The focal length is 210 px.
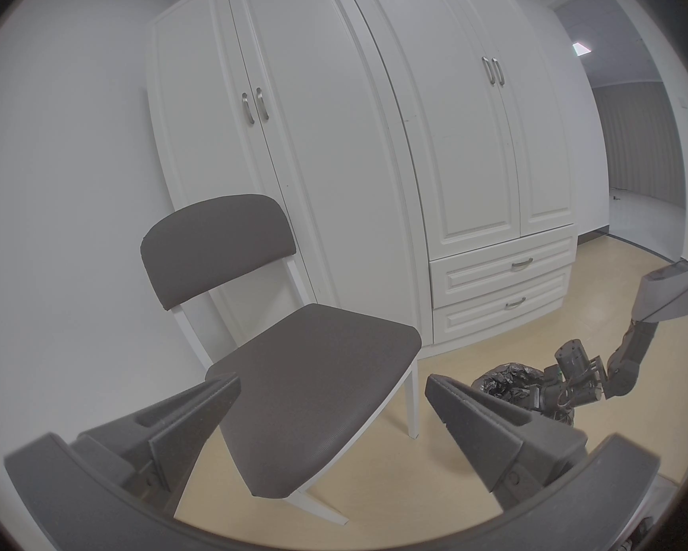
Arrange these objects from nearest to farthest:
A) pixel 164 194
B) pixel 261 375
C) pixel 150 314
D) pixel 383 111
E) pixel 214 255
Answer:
pixel 261 375
pixel 214 255
pixel 383 111
pixel 150 314
pixel 164 194

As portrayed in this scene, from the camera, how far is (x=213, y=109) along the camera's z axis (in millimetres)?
454

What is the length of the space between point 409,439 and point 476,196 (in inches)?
31.65

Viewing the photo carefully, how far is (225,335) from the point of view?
0.85m

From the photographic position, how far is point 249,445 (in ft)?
0.73

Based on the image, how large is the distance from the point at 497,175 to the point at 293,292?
806 mm

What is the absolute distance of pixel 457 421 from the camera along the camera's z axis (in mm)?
63

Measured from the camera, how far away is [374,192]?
580 mm

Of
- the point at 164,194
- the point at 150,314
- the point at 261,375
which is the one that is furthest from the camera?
the point at 164,194

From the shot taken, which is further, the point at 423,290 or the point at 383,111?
the point at 423,290

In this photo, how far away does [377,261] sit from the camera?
2.160ft

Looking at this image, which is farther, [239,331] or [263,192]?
[239,331]

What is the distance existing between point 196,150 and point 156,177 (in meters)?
0.44

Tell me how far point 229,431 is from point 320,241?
0.53 m

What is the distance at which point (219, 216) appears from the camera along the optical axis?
438mm

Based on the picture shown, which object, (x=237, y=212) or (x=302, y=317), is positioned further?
(x=302, y=317)

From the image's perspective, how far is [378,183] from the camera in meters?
0.57

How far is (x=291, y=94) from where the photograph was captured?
0.46 m

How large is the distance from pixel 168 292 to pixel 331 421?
1.359 ft

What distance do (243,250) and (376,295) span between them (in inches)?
17.57

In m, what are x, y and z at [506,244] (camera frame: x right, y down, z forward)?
(0.591, -0.110, 0.633)

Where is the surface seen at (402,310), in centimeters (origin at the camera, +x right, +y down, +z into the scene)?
(21.3, 12.6, 72.9)

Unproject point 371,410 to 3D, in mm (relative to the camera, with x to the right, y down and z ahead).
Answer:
(42, 196, 266)
